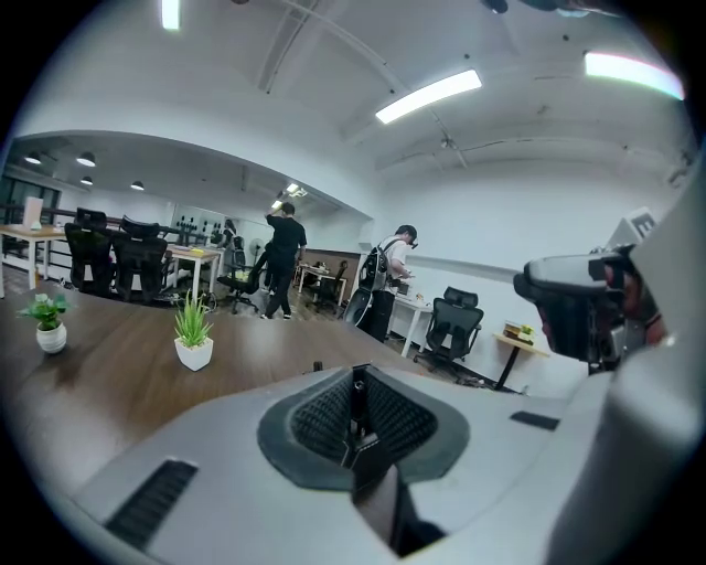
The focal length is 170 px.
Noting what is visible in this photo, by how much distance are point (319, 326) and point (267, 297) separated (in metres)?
3.228

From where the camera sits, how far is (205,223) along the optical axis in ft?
13.340

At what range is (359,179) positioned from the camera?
9.398 feet

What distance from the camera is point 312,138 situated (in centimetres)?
217.8

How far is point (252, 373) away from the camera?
26.4 centimetres

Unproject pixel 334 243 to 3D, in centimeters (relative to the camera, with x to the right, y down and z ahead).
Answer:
(-56.7, -106.8, 456.4)

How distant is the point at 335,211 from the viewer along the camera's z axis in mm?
4713

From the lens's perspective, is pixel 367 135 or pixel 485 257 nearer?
pixel 485 257

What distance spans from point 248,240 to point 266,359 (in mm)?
5649

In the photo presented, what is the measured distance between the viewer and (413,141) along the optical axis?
2.175 m

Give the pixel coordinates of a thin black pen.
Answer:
[356,386]

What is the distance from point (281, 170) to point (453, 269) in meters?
2.931

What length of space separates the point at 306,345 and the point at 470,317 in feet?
5.267

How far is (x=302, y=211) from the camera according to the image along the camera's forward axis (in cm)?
532.4

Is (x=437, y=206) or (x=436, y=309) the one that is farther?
(x=437, y=206)

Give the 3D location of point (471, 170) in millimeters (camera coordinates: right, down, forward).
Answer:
(1802, -1716, 1962)

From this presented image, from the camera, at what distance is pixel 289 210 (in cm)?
211.8

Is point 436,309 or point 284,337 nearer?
point 284,337
